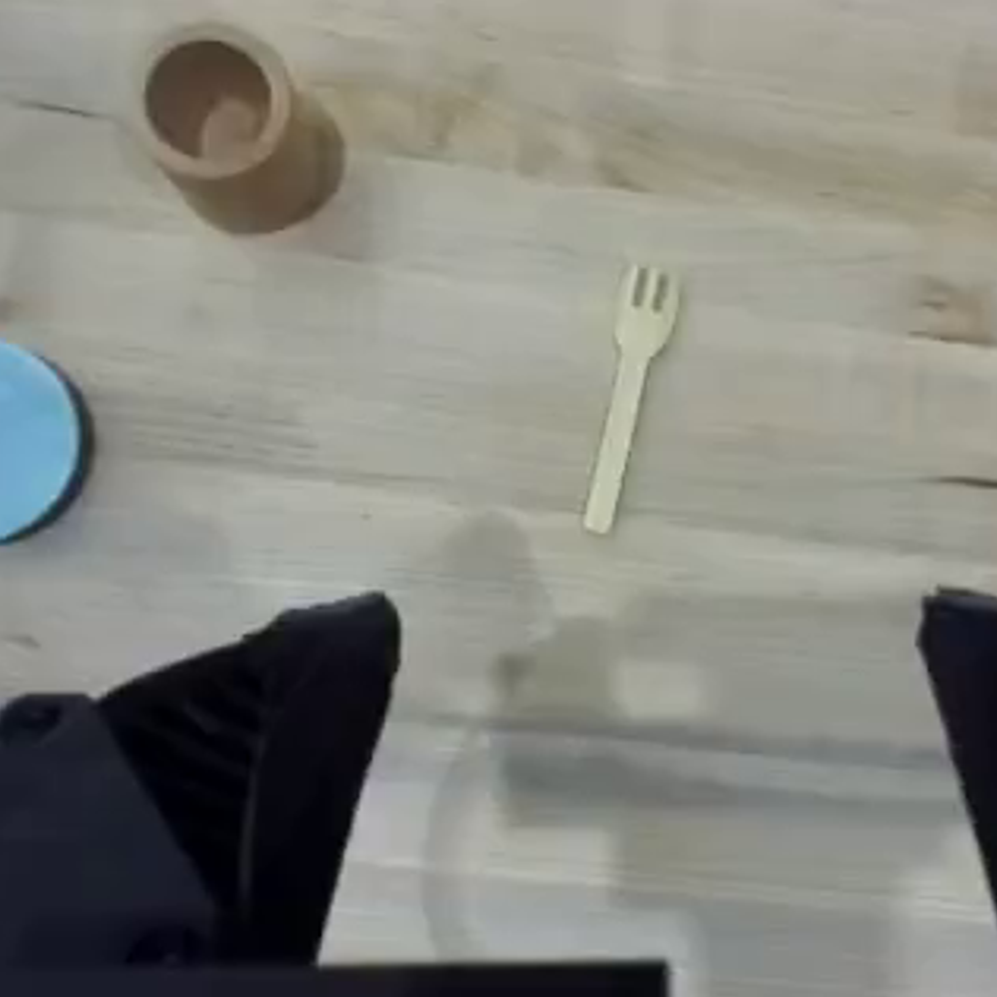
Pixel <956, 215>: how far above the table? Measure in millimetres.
0 mm.
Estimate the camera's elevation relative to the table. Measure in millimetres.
464 mm.
